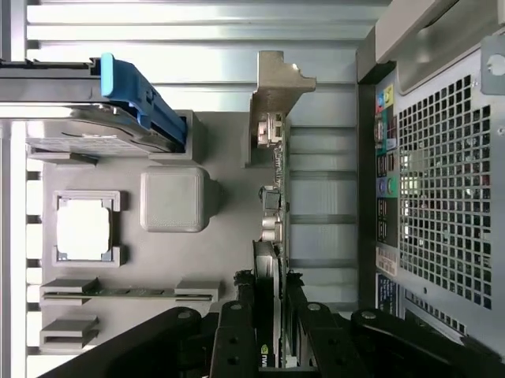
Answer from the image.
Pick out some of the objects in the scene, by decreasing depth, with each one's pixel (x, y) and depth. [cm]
- gray component holder: [223, 249]; 27.2 cm
- gray component holder: [115, 257]; 26.1 cm
- gray component holder: [185, 287]; 25.5 cm
- gray component holder: [61, 285]; 25.3 cm
- gray component holder: [67, 332]; 24.9 cm
- gray component holder: [195, 153]; 24.3 cm
- gray component holder: [59, 158]; 23.6 cm
- gray component holder: [173, 199]; 13.3 cm
- gray component holder: [492, 63]; 12.6 cm

